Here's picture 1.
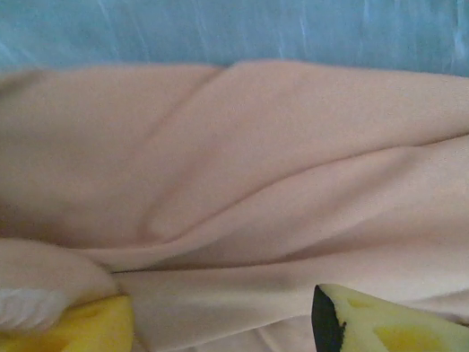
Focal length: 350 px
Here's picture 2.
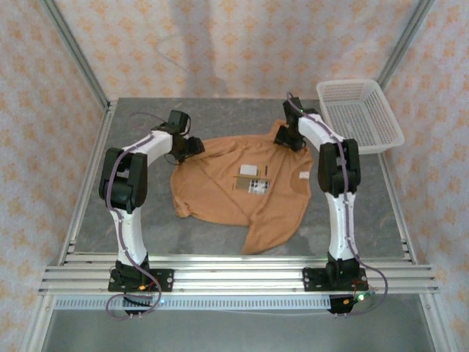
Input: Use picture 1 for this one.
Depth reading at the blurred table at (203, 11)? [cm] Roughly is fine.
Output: 10
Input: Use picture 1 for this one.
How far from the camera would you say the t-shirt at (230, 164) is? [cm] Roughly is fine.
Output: 11
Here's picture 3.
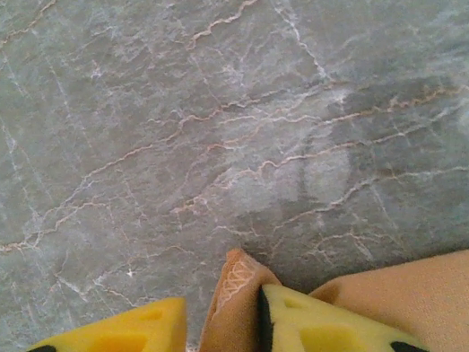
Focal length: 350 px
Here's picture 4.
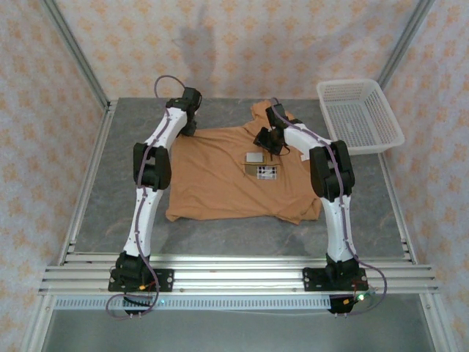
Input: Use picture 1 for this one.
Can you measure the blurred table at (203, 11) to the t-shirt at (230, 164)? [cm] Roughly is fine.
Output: 5
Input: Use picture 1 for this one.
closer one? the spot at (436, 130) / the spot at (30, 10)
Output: spot at (30, 10)
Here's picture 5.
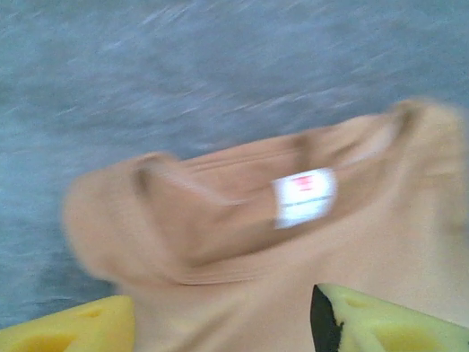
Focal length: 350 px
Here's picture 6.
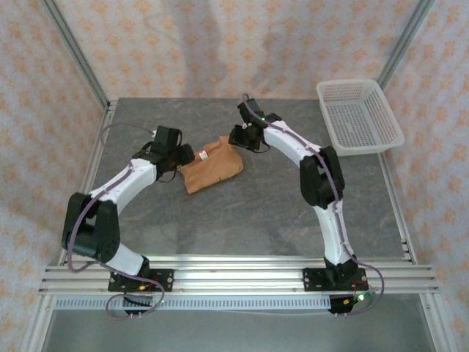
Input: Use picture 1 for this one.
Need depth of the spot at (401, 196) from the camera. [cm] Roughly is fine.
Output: 13
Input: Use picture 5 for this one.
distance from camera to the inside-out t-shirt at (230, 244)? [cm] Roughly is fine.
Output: 18
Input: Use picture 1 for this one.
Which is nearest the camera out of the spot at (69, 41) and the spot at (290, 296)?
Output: spot at (69, 41)
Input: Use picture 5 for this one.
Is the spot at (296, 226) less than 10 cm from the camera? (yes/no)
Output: No.
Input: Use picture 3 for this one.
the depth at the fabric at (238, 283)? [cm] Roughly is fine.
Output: 8
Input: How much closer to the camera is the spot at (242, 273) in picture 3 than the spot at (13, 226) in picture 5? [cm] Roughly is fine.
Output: 8
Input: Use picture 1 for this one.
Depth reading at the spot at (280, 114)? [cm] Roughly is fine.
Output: 12
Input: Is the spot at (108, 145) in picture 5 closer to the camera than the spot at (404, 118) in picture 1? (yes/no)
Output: No.
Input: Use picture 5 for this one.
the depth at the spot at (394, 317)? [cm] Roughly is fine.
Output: 7
